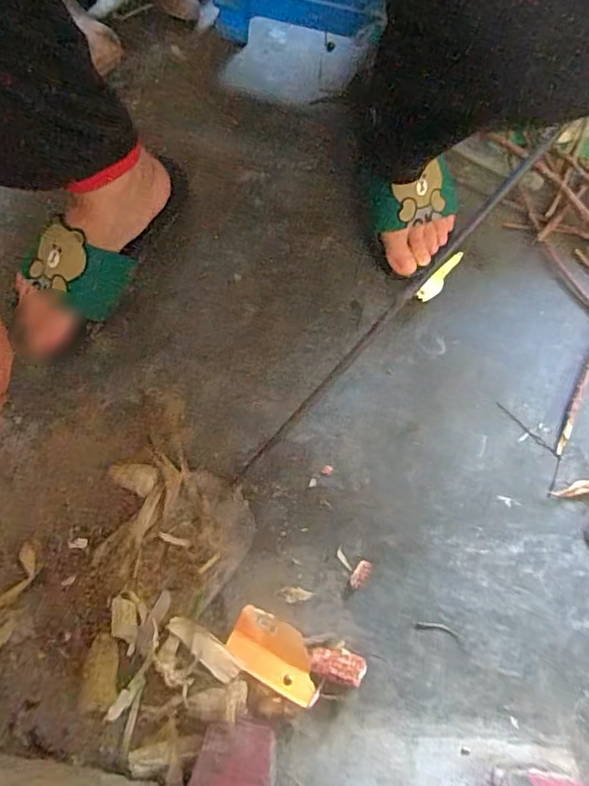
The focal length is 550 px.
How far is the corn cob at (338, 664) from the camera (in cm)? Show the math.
Edges: (310, 666), (366, 666)
True size ~ 4.8 cm
Apparent size = 366 - 310 = 56 px
Depth = focal length * true size / apparent size = 550 * 4.8 / 56 = 47.1 cm
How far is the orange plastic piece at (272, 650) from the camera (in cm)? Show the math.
Edges: (228, 637), (318, 695)
True size ~ 9.0 cm
Apparent size = sqrt((318 - 228)**2 + (695 - 637)**2) = 107 px
Depth = focal length * true size / apparent size = 550 * 9.0 / 107 = 46.3 cm
